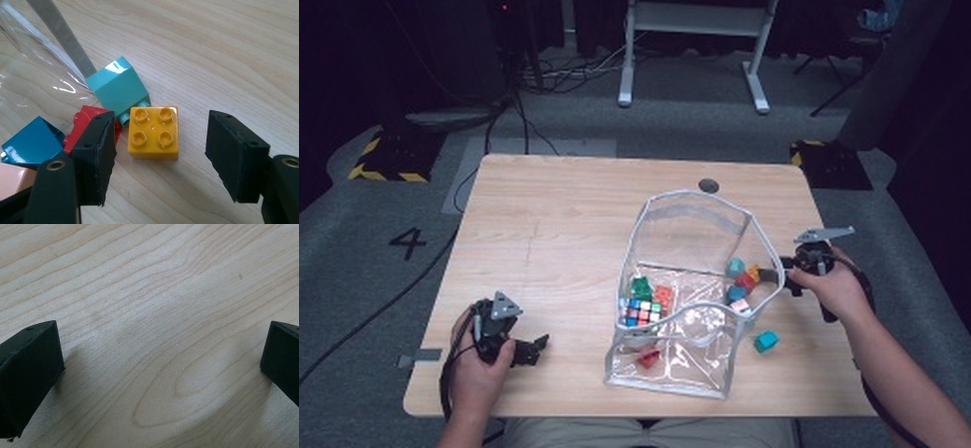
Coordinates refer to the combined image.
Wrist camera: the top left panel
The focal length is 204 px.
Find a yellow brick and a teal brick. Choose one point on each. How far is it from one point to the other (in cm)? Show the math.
Yellow brick: pixel (154, 132), depth: about 12.7 cm
Teal brick: pixel (116, 87), depth: about 13.6 cm
Difference across the image: about 3.8 cm
Depth difference = 13.6 - 12.7 = 0.9 cm
Distance = sqrt(difference across the image^2 + depth difference^2) = sqrt(3.8^2 + 0.9^2) = 3.9 cm
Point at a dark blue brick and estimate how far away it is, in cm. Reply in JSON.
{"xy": [34, 141], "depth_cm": 12.2}
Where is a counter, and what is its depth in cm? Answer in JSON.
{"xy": [249, 56], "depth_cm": 16.5}
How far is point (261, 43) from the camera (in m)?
0.169
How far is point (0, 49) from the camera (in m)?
0.212
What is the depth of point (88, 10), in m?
0.220
